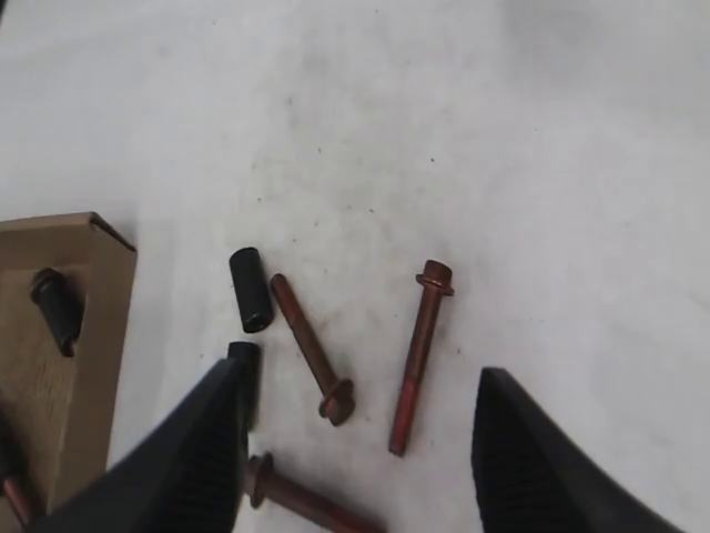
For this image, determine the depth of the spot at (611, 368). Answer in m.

0.214 m

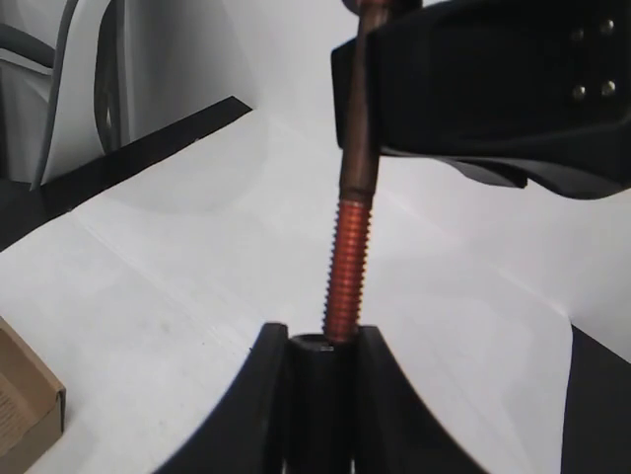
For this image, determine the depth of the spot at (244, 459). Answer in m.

0.069 m

